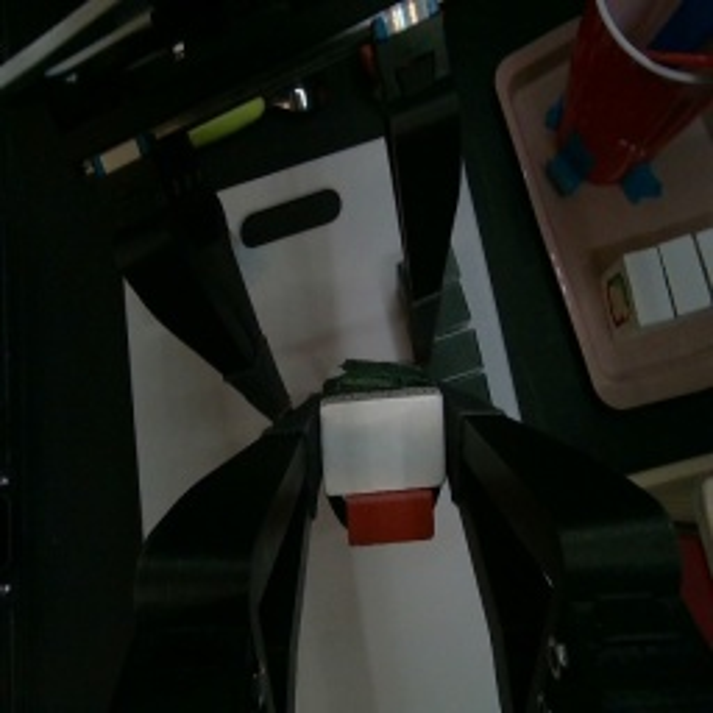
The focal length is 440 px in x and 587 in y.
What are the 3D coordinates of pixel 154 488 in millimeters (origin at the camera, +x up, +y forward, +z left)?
(-72, 310, 145)

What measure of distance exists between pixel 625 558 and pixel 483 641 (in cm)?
23.7

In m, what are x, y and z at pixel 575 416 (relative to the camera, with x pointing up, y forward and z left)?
(-0.031, 0.292, -0.145)

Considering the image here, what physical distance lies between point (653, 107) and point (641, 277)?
76 millimetres

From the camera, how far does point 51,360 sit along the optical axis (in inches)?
13.27

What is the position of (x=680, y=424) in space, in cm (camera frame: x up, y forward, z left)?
(-3.4, 28.4, -21.2)

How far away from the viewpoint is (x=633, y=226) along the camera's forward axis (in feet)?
1.01

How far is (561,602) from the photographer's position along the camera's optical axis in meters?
0.07

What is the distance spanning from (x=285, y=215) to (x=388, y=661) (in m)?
0.25

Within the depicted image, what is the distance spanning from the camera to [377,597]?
28.6 cm

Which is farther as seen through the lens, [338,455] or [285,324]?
[285,324]

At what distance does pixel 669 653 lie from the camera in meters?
0.07

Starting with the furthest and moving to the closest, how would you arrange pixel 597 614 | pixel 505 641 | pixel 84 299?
pixel 84 299, pixel 505 641, pixel 597 614

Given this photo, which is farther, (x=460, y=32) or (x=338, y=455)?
(x=460, y=32)

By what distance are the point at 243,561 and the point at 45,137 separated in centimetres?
42.7

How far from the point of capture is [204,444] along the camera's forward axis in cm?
31.3

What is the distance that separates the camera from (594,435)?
28.9 centimetres

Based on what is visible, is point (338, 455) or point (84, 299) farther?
point (84, 299)

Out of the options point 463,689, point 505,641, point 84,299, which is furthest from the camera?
point 84,299

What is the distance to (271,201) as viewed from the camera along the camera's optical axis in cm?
33.9

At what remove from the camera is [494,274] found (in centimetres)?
31.3

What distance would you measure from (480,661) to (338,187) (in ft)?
0.87

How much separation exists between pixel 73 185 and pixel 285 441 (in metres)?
0.36
